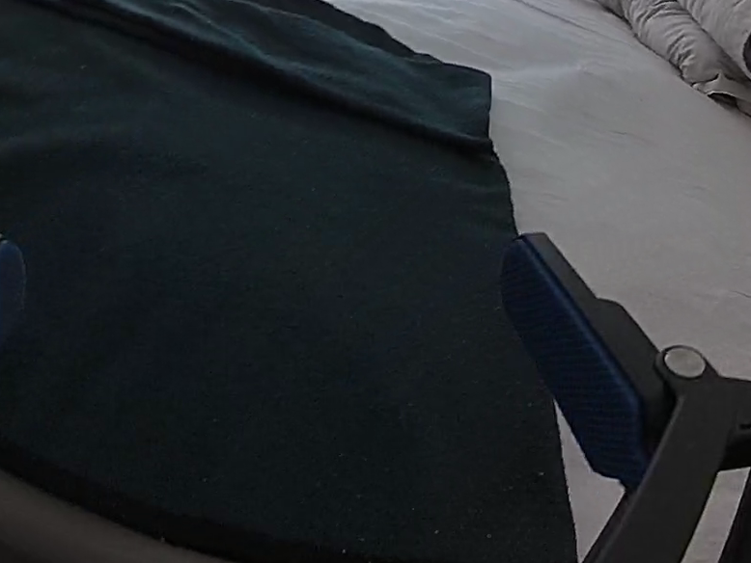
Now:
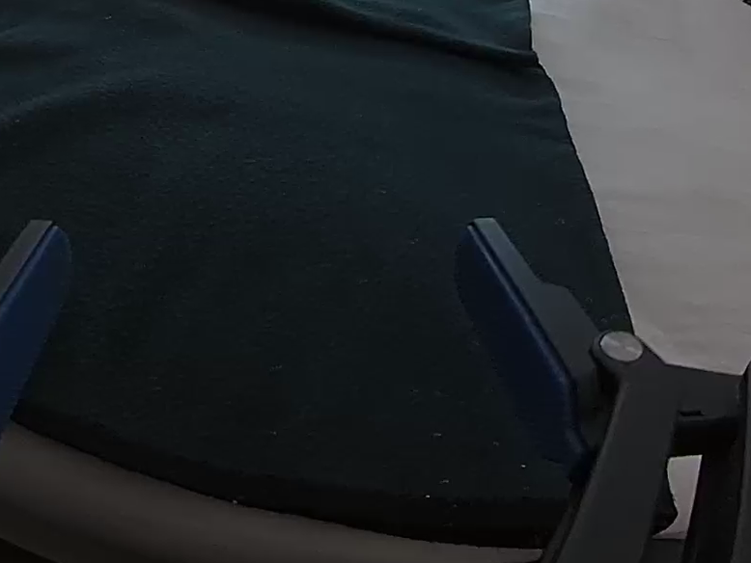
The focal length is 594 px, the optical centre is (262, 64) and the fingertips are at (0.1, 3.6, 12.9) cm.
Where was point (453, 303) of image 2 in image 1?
[386, 376]
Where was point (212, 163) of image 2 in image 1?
[170, 223]
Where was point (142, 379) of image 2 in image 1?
[86, 418]
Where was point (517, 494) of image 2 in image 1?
[431, 556]
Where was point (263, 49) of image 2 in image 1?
[227, 116]
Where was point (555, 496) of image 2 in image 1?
[466, 561]
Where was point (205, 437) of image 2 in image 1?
[141, 477]
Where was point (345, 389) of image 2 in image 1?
[276, 447]
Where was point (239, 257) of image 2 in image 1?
[189, 315]
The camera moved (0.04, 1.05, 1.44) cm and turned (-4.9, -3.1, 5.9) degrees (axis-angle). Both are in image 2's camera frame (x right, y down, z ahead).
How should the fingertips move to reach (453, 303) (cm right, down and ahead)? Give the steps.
Same point in image 1: (386, 376)
Lens distortion: too large to triangulate
Depth by eye ≈ 21.3 cm
Right of the camera ≈ 7.5 cm
Down from the camera ≈ 9.5 cm
Offset = (right, down, depth) − fingertips = (7.5, 9.5, 21.3) − (0.1, 3.6, 12.9) = (7.4, 5.9, 8.4) cm
Would closing now pinch that exact spot? no
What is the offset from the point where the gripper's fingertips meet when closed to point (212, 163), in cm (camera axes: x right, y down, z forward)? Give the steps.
Same point in image 1: (170, 223)
Lens distortion: too large to triangulate
Depth by eye ≈ 27.0 cm
Right of the camera = (x − centre x) × depth / focal length = (212 − 262) × 27.0 / 594 = -2.3 cm
Down from the camera = (y − centre y) × depth / focal length = (163 − 64) × 27.0 / 594 = 4.5 cm
Offset = (right, down, depth) − fingertips = (-2.3, 4.5, 27.0) − (0.1, 3.6, 12.9) = (-2.4, 0.9, 14.1) cm
Would closing now pinch that exact spot? no
